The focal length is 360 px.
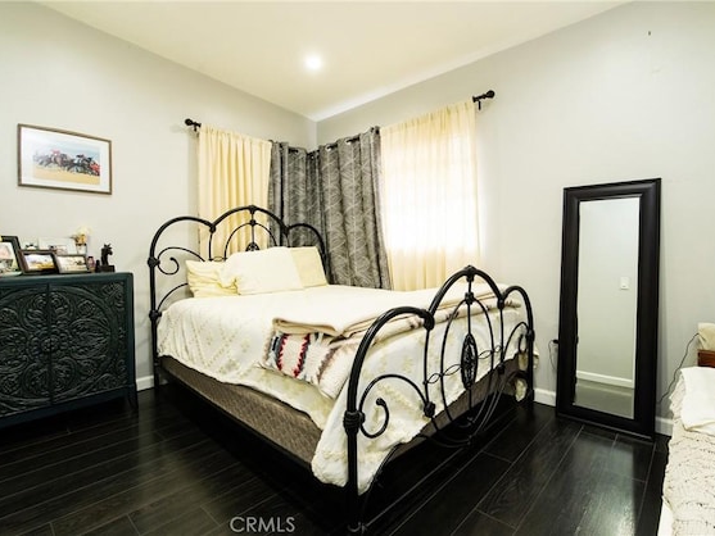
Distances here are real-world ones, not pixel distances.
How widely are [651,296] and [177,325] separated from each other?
2.95 meters

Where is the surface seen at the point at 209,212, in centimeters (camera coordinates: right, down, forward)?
(-127, -48, 308)

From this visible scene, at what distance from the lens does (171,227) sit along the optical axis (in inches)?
116

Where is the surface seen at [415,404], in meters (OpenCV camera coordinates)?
(0.25, 0.58, 1.51)

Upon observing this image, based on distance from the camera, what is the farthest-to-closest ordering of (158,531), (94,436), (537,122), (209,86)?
1. (209,86)
2. (537,122)
3. (94,436)
4. (158,531)

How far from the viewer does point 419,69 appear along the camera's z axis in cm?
298

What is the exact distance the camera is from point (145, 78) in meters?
2.79

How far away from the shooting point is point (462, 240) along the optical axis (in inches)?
110

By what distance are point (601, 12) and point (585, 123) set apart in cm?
69

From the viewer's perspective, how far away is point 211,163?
10.1 feet

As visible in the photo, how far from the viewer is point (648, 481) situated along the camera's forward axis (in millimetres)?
1626

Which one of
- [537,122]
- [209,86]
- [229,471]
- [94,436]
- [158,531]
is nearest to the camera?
[158,531]

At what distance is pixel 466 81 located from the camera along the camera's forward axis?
285cm

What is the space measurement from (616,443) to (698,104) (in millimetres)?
1944

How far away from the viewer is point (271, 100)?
3604mm

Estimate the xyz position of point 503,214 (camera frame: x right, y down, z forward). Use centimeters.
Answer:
(111, -40, 266)

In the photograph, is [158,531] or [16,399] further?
[16,399]

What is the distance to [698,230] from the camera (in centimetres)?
195

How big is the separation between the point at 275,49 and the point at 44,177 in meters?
1.81

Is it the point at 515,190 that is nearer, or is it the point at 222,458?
the point at 222,458

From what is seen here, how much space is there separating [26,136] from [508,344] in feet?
10.9

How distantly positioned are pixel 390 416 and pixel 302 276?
206cm

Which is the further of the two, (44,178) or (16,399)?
(44,178)
